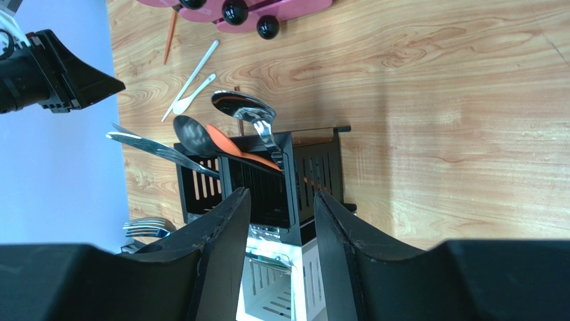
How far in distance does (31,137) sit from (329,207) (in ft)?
2.69

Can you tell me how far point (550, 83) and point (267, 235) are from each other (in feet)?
0.94

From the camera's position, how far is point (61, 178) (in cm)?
70.8

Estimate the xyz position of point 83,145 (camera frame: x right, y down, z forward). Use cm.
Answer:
(-51.4, -3.6, 74.2)

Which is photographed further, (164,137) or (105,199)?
(105,199)

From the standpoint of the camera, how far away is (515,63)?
25.7 centimetres

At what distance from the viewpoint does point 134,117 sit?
2.266ft

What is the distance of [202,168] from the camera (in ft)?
1.21

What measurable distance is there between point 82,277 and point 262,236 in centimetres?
26.9

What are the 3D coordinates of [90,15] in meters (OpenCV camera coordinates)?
(-0.494, -0.371, 0.734)

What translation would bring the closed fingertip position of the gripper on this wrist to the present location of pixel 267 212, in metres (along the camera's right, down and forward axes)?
(-0.015, 0.044, 0.180)

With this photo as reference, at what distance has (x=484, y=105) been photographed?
27.5 cm

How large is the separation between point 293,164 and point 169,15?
18.65 inches

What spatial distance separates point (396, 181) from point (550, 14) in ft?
0.65

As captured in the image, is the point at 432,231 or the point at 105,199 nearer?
the point at 432,231

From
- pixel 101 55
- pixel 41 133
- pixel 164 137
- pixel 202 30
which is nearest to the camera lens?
pixel 202 30

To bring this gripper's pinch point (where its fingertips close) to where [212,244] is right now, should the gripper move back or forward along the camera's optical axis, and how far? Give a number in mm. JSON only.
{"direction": "back", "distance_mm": 71}

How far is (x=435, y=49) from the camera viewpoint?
0.965ft

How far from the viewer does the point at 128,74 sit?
0.69 m

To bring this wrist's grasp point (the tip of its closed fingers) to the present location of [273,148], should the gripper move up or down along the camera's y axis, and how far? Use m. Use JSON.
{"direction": "up", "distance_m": 0.027}

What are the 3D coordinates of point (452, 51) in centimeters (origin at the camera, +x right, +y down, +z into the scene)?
(17.2, -10.8, 28.5)

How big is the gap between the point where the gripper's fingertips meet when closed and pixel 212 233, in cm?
6.6

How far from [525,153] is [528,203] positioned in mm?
47

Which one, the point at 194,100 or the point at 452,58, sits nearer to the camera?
the point at 452,58

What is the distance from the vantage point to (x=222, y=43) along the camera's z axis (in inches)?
18.89

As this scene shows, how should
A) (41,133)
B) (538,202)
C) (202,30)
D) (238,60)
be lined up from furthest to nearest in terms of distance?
(41,133)
(202,30)
(238,60)
(538,202)

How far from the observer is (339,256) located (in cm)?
8.2
